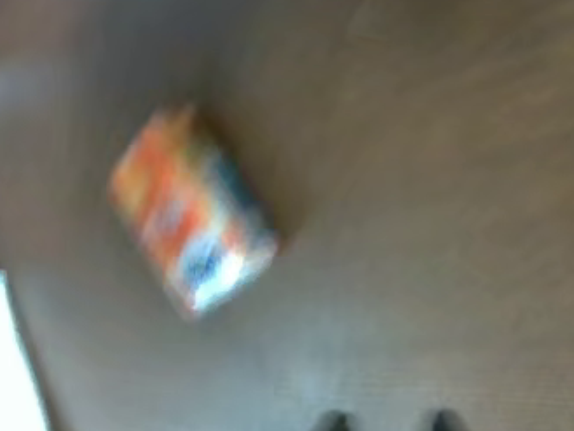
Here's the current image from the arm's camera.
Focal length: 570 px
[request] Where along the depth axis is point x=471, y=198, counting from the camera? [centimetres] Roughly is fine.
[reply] 19 cm
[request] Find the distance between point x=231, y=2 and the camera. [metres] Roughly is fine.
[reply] 0.24 m
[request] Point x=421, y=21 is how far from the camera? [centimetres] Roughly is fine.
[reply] 18 cm
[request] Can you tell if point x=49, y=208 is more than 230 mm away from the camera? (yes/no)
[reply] yes
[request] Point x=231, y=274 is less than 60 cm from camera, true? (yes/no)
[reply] yes
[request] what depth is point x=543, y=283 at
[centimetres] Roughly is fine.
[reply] 18 cm
